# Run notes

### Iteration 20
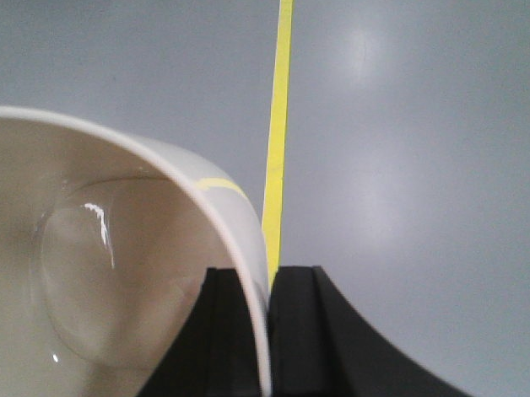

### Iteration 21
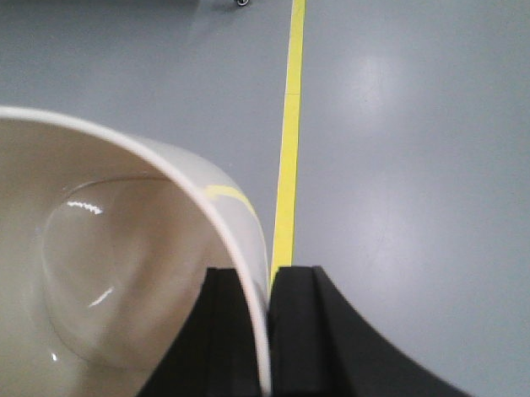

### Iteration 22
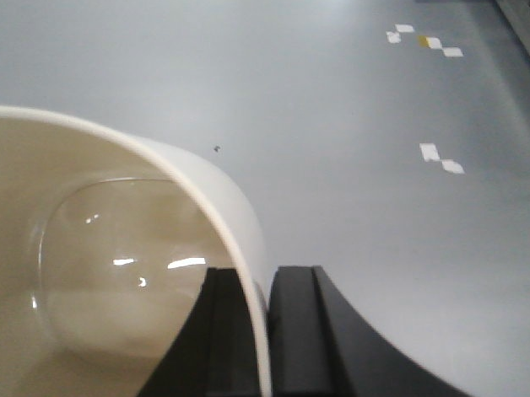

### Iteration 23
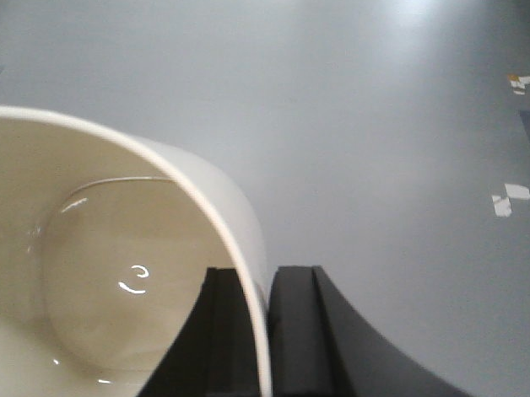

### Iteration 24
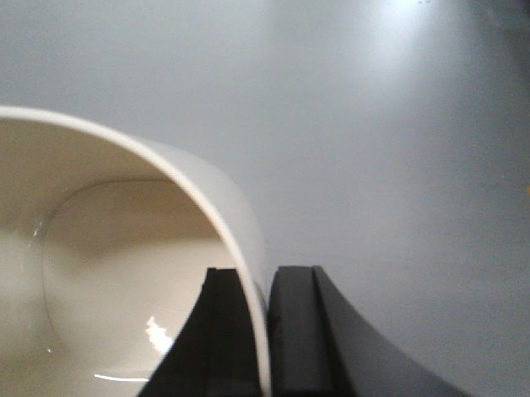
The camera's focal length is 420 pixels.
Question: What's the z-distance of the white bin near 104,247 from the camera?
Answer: It's roughly 16.7 centimetres from the lens.

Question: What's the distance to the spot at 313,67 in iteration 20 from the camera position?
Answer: It's 154.5 centimetres away.

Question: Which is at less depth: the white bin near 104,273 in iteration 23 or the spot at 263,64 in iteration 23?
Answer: The white bin near 104,273 in iteration 23, by the look of it.

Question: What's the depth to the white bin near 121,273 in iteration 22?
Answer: About 17.6 centimetres.

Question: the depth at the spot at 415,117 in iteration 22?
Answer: Approximately 140.3 centimetres.

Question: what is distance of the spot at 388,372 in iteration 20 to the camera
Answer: Roughly 7.2 centimetres from the viewpoint.

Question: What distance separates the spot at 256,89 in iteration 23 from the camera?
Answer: Roughly 156.8 centimetres.

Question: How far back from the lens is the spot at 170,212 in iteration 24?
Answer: The spot at 170,212 in iteration 24 sits about 16.7 centimetres away.

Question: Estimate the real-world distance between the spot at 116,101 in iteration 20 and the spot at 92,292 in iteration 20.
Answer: I'd say 141.9 centimetres.

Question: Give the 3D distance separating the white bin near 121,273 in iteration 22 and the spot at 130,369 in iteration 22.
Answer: Straight line: 3.7 centimetres.

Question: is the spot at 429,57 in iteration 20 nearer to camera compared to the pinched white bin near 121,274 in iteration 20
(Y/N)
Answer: N.

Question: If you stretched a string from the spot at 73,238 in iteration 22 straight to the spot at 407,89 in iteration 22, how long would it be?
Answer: I get 148.9 centimetres.

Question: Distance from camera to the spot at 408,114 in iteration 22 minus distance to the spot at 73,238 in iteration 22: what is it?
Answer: About 124.7 centimetres further away.

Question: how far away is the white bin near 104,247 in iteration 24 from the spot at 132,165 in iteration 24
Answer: I'd say 3.9 centimetres.

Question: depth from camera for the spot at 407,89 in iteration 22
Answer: Roughly 147.9 centimetres from the viewpoint.

